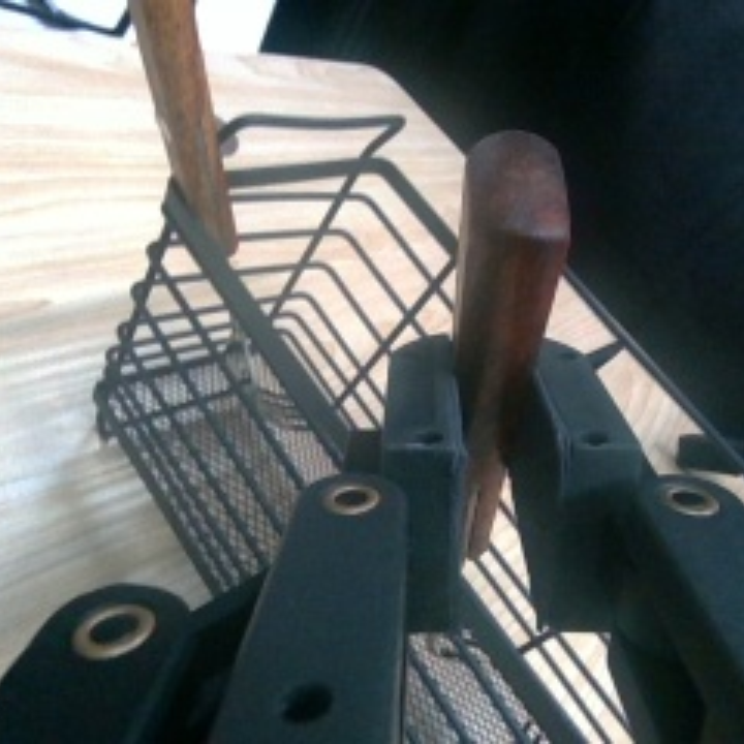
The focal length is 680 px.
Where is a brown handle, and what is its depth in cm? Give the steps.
Location: (196, 147)
Edge pixels: (163, 130), (211, 118)
Size in pixels = √((211 − 163)² + (130 − 118)²) = 49 px
Actual size ≈ 1.2 cm
Distance from the camera = focal length × actual size / size in pixels = 680 × 1.2 / 49 = 16.7 cm
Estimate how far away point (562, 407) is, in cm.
8.5
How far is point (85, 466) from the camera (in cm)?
24.1
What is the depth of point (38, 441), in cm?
23.7
